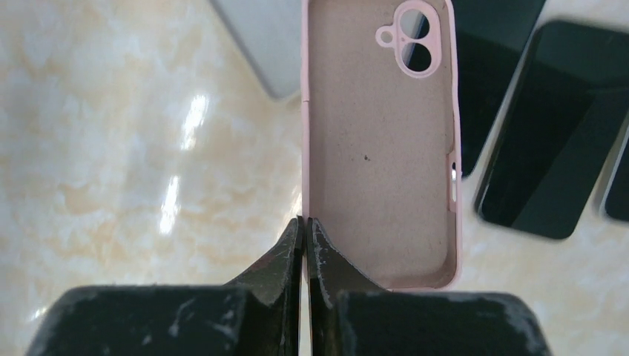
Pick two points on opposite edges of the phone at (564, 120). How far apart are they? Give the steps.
Actual size ≈ 14.3 cm
Endpoints: (525, 230), (597, 28)
Size in the image = √((597 − 525)² + (230 − 28)²) = 214 px
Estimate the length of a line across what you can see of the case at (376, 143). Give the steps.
Actual size ≈ 7.4 cm
Endpoints: (304, 144), (459, 143)
Size in the image = √((459 − 304)² + (144 − 143)²) = 155 px
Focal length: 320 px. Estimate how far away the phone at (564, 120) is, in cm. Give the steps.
Depth = focal length × actual size / size in the image = 320 × 14.3 / 214 = 21.4 cm
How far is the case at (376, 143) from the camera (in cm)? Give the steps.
Depth = focal length × actual size / size in the image = 320 × 7.4 / 155 = 15.3 cm
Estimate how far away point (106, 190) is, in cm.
27.5
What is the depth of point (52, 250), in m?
0.29
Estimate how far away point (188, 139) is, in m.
0.26
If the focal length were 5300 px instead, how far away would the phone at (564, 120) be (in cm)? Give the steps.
Depth = focal length × actual size / size in the image = 5300 × 14.3 / 214 = 354.2 cm
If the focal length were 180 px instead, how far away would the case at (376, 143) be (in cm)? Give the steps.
Depth = focal length × actual size / size in the image = 180 × 7.4 / 155 = 8.6 cm
